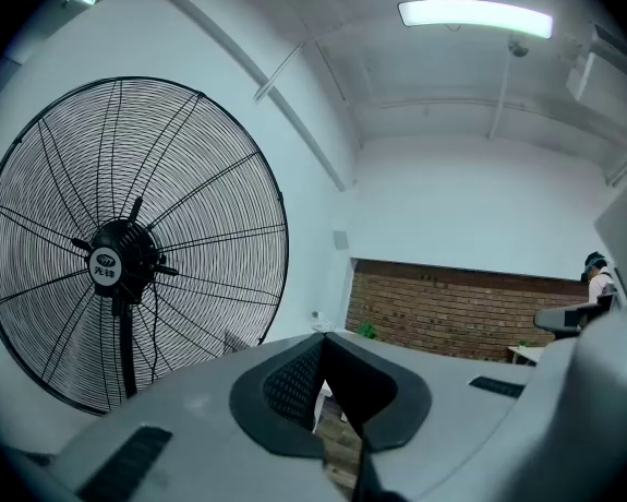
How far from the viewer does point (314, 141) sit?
111.7 centimetres

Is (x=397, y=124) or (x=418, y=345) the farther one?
(x=397, y=124)

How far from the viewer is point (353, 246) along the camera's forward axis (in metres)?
1.661

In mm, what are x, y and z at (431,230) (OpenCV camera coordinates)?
(1100, -193, 1336)

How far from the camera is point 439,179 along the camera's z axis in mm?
1385

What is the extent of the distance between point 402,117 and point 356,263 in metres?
1.830

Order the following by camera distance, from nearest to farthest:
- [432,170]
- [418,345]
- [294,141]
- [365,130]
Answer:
[294,141]
[418,345]
[432,170]
[365,130]

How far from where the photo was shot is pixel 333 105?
1.267 metres

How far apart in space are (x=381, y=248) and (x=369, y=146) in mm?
1402

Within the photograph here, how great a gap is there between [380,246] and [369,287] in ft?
1.469

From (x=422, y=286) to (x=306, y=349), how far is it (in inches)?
66.49

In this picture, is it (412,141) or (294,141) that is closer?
(294,141)

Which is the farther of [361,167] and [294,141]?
[361,167]

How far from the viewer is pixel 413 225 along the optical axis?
1.426 m

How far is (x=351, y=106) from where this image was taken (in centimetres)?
152.1

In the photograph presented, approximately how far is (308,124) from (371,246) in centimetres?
119.5

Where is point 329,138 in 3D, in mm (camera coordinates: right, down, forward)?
(138, -995, 1283)

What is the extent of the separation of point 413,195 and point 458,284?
975 mm

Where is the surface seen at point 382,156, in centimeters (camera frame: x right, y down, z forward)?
(83.5, -116.5, 177.3)

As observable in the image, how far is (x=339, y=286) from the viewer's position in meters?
1.597

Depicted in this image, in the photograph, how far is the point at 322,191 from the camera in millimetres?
1386

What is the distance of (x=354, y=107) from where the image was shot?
1532 mm

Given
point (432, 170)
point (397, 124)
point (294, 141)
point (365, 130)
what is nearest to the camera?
point (294, 141)
